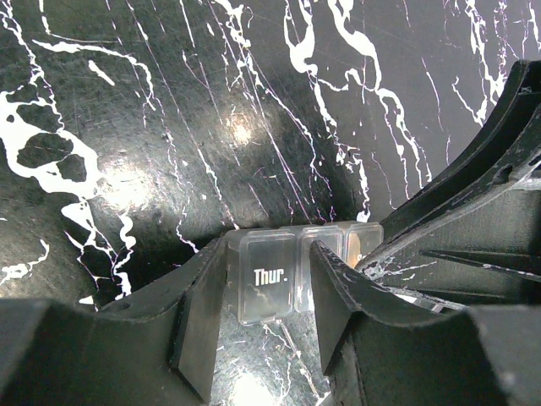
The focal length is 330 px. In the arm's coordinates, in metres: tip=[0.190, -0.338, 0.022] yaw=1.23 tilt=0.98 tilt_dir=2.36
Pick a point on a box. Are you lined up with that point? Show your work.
Box: pixel (266, 274)
Where the gripper would land if it went straight down: (267, 248)
Gap right in the image ≈ -0.006 m
Gap up in the image ≈ -0.010 m
Image right, in the arm's axes = (cos(yaw), sin(yaw)) = (cos(1.23), sin(1.23)) = (0.334, 0.942)
Image up, in the arm's axes = (-sin(yaw), cos(yaw)) = (-0.942, 0.334)
Move = gap right * image right + gap up * image up = -0.006 * (0.334, 0.942) + (-0.010) * (-0.942, 0.334) = (0.007, -0.009) m
New position = tip + move = (0.190, -0.338) + (0.007, -0.009) = (0.197, -0.347) m
Length of the move = sqrt(0.007^2 + (-0.009)^2) = 0.011 m
Lined up (within 0.02 m)? 0.011 < 0.02, so yes
